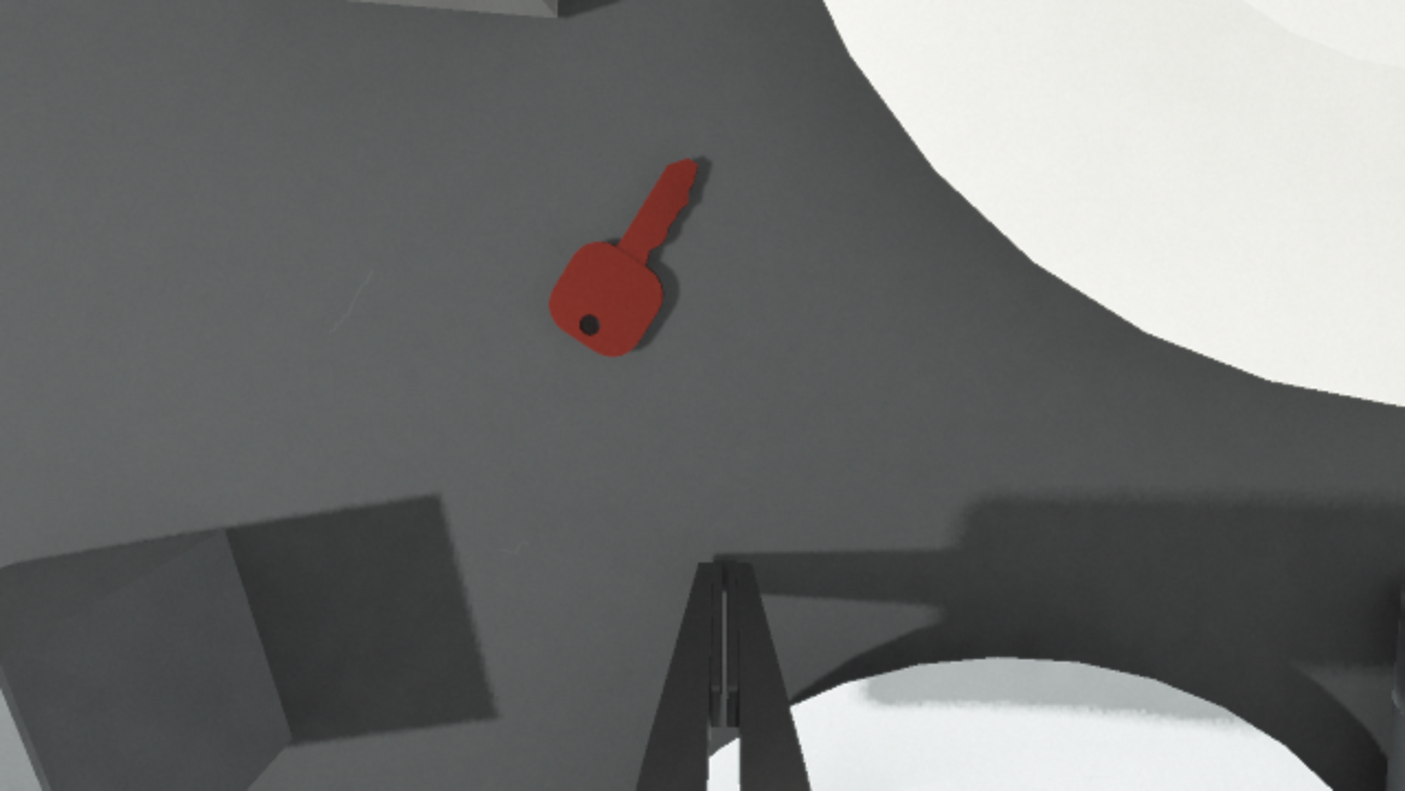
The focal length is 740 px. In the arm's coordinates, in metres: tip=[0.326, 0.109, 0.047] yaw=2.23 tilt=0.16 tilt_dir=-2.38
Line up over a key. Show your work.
Key: pixel (622, 273)
Where the gripper would land: (725, 573)
Error right in the picture ≈ -0.019 m
Error up in the picture ≈ 0.060 m
Picture right, in the arm's axes = (cos(yaw), sin(yaw)) = (cos(2.23), sin(2.23)) = (-0.612, 0.790)
Picture up, in the arm's axes = (-sin(yaw), cos(yaw)) = (-0.790, -0.612)
Move = error right × picture right + error up × picture up = -0.019 × (-0.612, 0.790) + 0.060 × (-0.790, -0.612) = (-0.036, -0.052) m
Goal = tip + move = (0.326, 0.109) + (-0.036, -0.052) = (0.290, 0.057) m
Distance to move = √((-0.036)² + (-0.052)²) = 0.063 m
Lined up before the move (within 0.02 m)? 0.063 ≥ 0.02, so no
